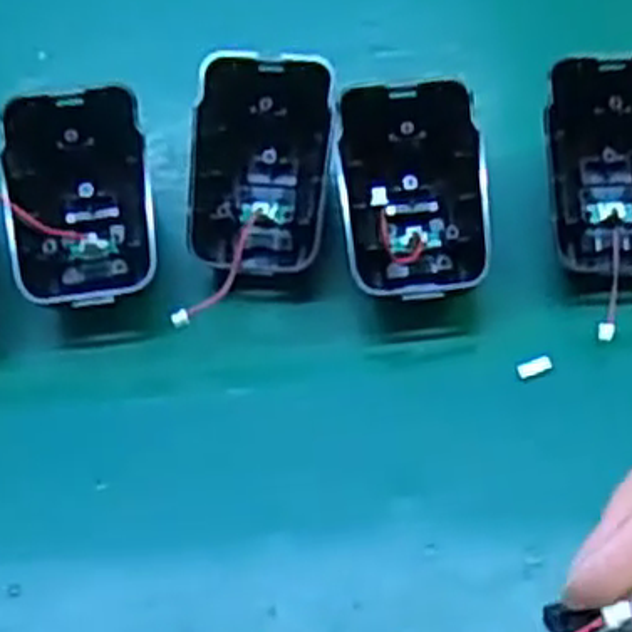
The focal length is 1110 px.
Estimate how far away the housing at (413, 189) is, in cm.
35.5
